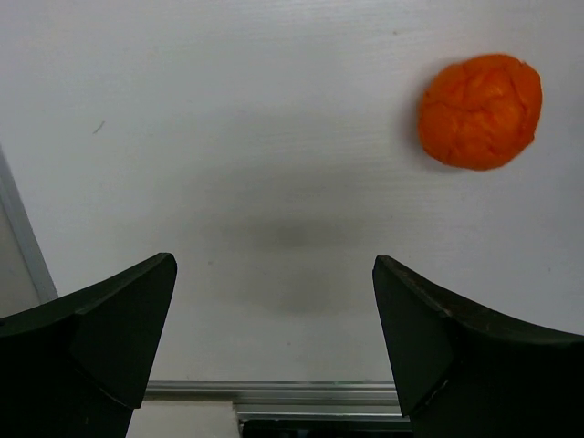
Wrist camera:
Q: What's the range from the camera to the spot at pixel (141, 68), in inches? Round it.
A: I'd say 10 inches.
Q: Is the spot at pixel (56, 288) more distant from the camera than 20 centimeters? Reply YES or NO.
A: YES
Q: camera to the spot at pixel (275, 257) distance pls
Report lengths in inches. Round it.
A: 12 inches from the camera.
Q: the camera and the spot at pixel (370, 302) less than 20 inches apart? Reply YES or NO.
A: YES
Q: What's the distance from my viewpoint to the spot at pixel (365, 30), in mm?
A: I'd estimate 226 millimeters.
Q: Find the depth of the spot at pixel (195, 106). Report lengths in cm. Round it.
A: 25 centimeters, roughly.
